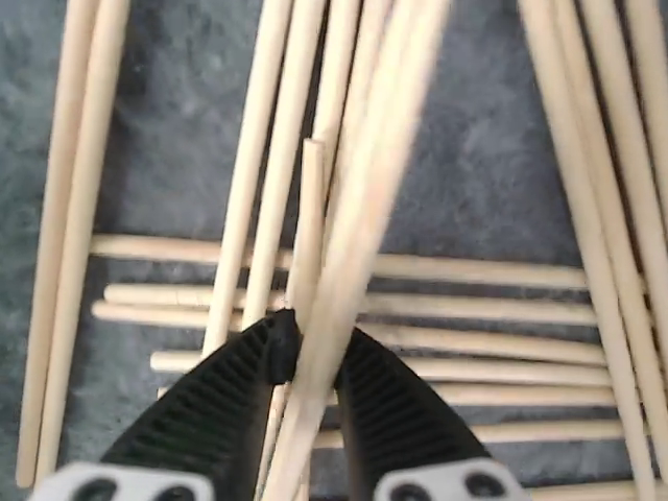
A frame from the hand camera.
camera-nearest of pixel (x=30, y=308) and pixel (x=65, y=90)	Pixel (x=65, y=90).
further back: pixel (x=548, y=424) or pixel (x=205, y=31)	Pixel (x=548, y=424).
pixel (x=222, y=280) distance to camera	5.5 in.
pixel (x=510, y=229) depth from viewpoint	5.4 in.
